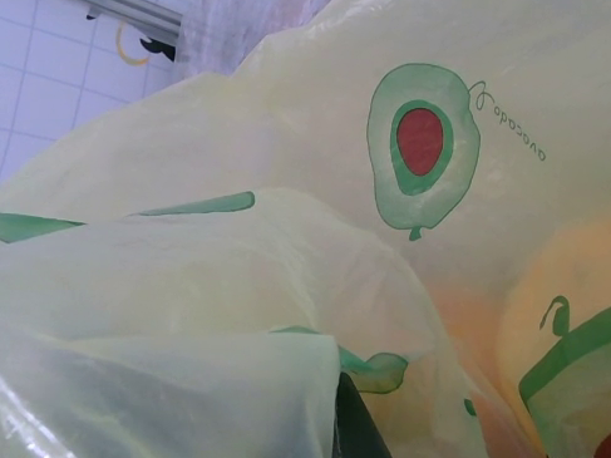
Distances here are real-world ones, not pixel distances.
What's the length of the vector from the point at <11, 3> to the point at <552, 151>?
I'd say 80.7 centimeters.

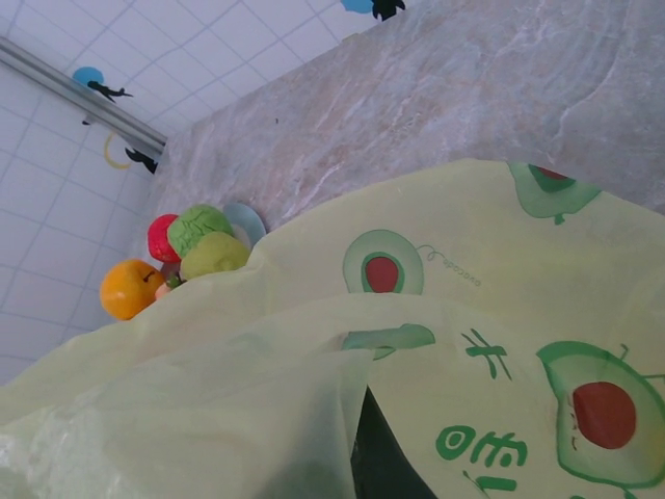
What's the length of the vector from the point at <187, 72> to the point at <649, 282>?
I'd say 67.9 centimeters.

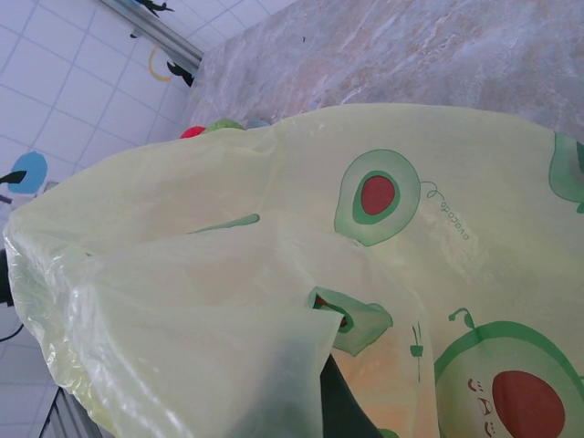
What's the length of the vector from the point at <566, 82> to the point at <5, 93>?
I'd say 78.2 centimeters.

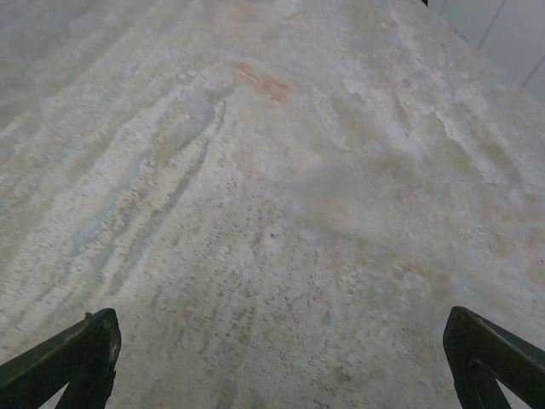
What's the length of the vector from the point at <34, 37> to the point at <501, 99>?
I'd say 34.6 centimeters.

